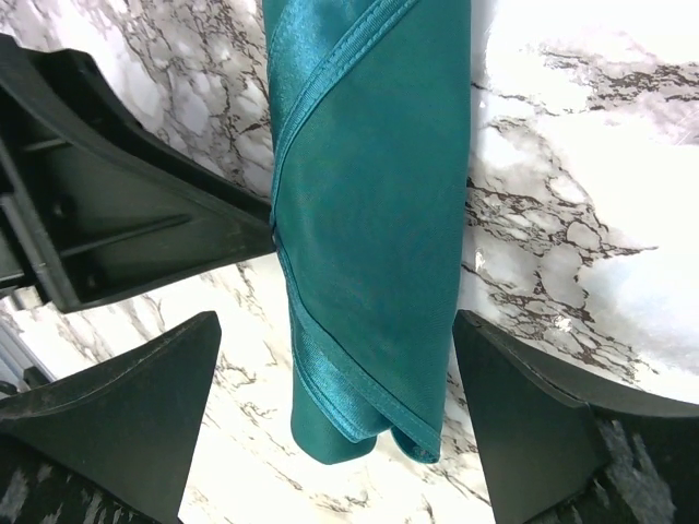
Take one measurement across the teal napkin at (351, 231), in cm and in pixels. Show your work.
True size ≈ 7.5 cm
Edges: (274, 231), (461, 231)
Apparent size = 461 - 274 = 187 px
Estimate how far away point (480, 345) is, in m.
0.120
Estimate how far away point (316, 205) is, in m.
0.161
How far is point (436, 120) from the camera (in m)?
0.154
